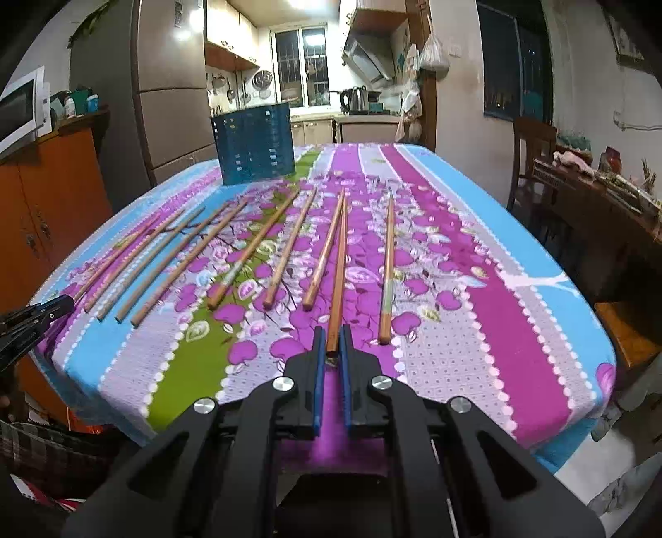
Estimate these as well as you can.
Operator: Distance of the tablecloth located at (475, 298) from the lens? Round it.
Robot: Approximately 17 cm
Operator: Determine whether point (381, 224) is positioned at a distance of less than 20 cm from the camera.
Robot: No
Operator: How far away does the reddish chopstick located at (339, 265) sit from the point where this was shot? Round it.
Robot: Approximately 20 cm
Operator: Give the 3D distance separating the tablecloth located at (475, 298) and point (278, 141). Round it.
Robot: Approximately 39 cm
